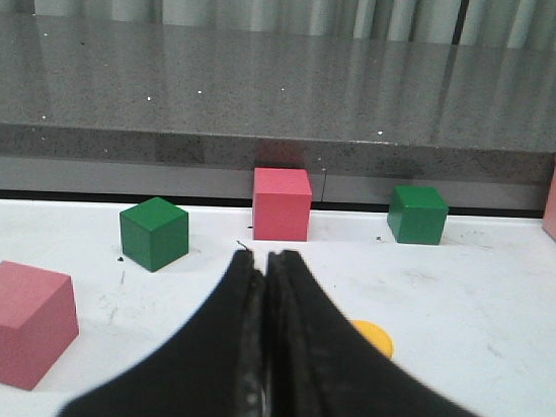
- Which one is more distant from the lens: point [435, 336] or point [328, 122]?
- Point [328, 122].
- Which one is more distant from the lens: point [428, 272] or point [526, 209]?
- Point [526, 209].
- please estimate depth for point [72, 106]
(Unit: mm)
- 594mm.
- What's the straight distance from point [526, 209] over to point [435, 336]? (Unit: mm)
- 283mm.
- Could you estimate how far point [485, 239] is from the camera? (Unit: mm)
- 583mm.
- Find the depth of point [531, 227]. (Unit: mm)
- 613mm.
